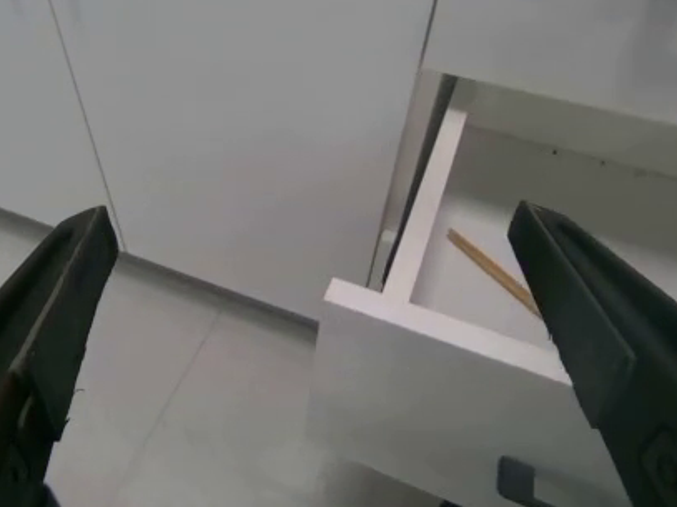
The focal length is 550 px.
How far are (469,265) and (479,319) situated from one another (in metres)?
0.061

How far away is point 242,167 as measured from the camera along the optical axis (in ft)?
1.928

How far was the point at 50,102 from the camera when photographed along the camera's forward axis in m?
0.601

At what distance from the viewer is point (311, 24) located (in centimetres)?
44.8

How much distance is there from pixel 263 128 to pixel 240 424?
41.8cm

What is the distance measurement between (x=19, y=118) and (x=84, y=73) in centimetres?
15.5

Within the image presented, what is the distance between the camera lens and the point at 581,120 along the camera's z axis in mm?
628

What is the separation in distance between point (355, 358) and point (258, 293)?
0.433 m

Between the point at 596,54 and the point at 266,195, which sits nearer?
the point at 596,54

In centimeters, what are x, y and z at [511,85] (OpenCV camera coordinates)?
(13.1, -13.1, 44.1)

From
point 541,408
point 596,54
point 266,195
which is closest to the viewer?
point 541,408

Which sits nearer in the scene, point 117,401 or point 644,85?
point 644,85

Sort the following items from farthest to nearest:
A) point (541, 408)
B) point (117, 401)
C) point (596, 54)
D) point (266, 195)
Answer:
1. point (117, 401)
2. point (266, 195)
3. point (596, 54)
4. point (541, 408)

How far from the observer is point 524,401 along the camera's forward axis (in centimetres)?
31.4

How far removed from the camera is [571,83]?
42.9 cm

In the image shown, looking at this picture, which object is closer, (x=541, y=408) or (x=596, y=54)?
(x=541, y=408)

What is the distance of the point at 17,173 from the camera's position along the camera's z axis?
721 mm

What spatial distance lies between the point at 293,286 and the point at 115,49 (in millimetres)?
354

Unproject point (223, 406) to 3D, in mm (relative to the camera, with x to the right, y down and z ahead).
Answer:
(-167, 216, 756)

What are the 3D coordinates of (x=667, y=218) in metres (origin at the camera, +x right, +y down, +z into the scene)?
(0.338, -0.037, 0.609)

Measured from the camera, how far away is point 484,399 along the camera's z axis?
0.323 meters

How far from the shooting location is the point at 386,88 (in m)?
0.473

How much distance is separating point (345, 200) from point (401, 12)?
20.6cm
